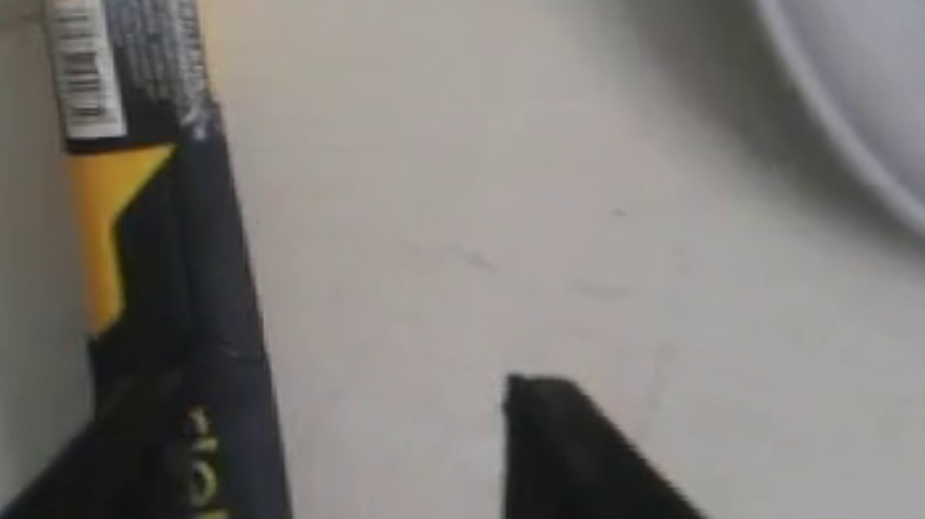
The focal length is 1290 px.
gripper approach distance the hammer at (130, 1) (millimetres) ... 91
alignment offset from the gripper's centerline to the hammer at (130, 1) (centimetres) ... 3.4 to the left / 2.0 up
